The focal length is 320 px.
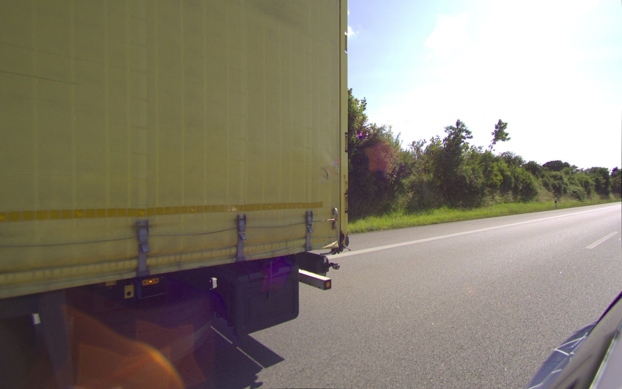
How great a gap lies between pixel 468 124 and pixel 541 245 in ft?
60.9

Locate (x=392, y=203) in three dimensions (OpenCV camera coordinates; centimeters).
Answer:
(528, 76, 1991)

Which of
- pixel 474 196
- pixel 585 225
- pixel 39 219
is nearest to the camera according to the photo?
pixel 39 219

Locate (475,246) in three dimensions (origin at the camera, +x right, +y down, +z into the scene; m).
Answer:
(4.62, 1.46, 8.82)

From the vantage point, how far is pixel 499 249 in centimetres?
828

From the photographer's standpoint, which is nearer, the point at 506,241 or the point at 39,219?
the point at 39,219

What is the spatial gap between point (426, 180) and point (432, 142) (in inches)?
144

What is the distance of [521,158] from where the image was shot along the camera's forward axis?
44.3 m

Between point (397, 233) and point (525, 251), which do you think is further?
point (397, 233)

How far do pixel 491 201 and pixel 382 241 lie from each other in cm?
2343

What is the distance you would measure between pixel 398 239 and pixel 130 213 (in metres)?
9.19

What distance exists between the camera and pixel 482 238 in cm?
1027

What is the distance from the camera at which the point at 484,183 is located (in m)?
28.8

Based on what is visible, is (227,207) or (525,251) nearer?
(227,207)

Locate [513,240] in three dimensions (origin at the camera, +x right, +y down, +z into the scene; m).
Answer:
(6.33, 1.47, 9.85)

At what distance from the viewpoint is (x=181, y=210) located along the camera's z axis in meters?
2.14

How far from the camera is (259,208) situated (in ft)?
8.38

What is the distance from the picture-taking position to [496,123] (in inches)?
1291

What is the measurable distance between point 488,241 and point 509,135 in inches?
1178

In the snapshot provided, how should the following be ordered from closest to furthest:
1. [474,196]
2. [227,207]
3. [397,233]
[227,207] → [397,233] → [474,196]

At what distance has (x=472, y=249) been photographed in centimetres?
838

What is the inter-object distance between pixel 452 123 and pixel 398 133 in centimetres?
832

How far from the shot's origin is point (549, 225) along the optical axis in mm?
14425
